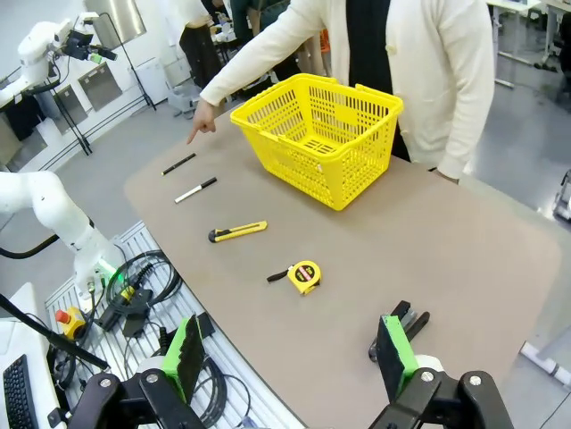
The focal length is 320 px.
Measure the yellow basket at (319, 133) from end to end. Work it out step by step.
Real size ≈ 39.5 cm
Endpoints: (234, 110), (389, 160)
Apparent size = √((389 - 234)² + (160 - 110)²) = 163 px
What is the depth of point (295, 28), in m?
0.79
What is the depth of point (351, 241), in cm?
65.9
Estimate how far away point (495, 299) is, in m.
0.49
